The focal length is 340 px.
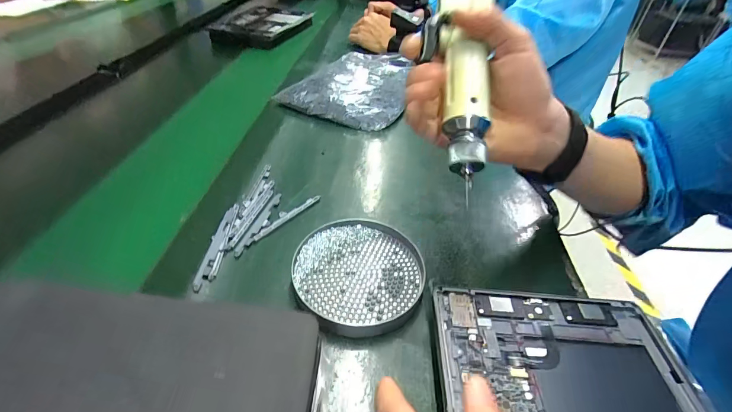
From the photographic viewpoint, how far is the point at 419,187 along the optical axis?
419 mm

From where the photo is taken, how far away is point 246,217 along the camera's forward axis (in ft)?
1.150

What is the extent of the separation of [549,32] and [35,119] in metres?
1.140

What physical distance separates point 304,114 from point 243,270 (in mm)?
289

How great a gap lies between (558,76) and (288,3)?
84.7 centimetres

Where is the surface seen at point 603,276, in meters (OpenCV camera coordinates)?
(0.812, 0.240, 1.178)

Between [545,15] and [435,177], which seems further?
[545,15]

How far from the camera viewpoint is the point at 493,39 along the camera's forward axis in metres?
0.251

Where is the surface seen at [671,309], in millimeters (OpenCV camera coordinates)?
(969, 328, 1094)

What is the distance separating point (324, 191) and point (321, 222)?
0.160ft

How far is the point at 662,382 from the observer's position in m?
0.237

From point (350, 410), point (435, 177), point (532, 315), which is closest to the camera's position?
point (350, 410)

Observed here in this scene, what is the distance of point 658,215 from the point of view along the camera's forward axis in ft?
1.076

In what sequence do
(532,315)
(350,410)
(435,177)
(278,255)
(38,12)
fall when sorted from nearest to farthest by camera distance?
(350,410), (532,315), (278,255), (435,177), (38,12)

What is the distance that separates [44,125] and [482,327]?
3.548ft

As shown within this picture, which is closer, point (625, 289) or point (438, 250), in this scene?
point (438, 250)

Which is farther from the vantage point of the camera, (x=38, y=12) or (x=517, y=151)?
(x=38, y=12)

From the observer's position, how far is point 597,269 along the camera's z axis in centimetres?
118.1

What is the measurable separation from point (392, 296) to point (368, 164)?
0.664 ft

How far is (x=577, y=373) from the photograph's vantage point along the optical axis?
0.238 metres

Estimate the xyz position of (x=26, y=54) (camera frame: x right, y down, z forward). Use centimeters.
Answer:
(-104.4, -46.5, 106.0)

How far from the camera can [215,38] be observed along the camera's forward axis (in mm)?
756

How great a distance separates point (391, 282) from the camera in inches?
11.93
